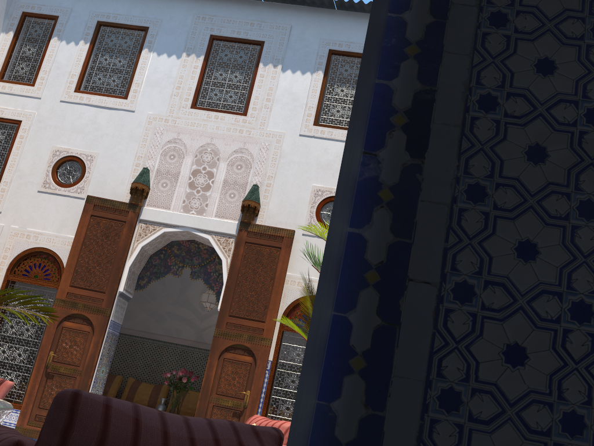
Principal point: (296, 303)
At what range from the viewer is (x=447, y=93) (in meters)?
0.30

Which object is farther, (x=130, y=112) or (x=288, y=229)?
(x=130, y=112)

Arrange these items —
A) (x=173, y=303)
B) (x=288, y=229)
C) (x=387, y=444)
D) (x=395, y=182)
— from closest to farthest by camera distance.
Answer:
(x=387, y=444)
(x=395, y=182)
(x=288, y=229)
(x=173, y=303)

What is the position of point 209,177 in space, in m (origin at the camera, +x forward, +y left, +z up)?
(5.42, 0.94, 1.34)

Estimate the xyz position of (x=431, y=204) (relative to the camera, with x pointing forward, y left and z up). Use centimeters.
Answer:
(28, -7, 5)

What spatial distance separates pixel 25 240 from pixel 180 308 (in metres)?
2.53

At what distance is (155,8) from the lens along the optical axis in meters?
5.98

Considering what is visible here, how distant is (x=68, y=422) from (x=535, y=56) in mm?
910

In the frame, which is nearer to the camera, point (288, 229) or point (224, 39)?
point (288, 229)

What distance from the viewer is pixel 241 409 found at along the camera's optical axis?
478 cm

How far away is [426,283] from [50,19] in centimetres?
736

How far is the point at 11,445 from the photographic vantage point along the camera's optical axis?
3.58 ft

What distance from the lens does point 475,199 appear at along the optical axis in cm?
28

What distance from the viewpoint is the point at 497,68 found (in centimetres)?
30

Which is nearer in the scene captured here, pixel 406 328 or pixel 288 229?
pixel 406 328

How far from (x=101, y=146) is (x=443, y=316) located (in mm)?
6032

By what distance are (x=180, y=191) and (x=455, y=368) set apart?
5450 millimetres

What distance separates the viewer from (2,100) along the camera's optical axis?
5.82 metres

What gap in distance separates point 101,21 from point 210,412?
4744 mm

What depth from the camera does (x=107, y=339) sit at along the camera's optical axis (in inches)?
202

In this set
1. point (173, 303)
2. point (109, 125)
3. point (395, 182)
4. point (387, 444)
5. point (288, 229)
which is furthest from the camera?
point (173, 303)

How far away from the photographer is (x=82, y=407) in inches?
37.0

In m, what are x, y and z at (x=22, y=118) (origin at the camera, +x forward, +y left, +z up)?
(5.74, 3.10, 2.09)
